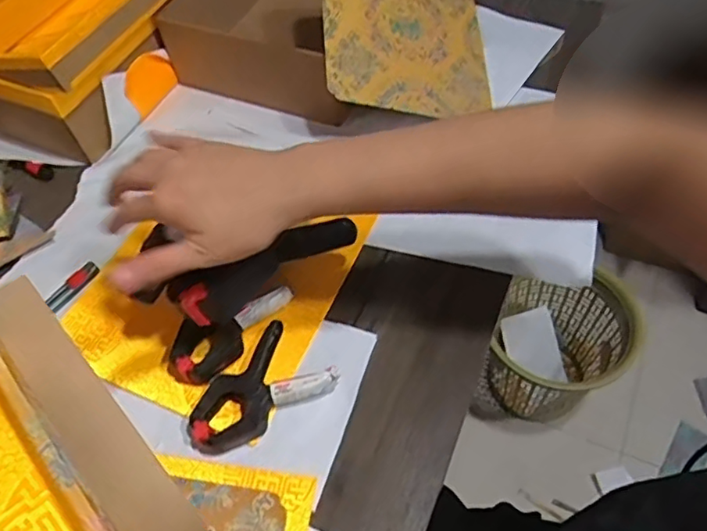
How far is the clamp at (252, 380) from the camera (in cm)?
45.8
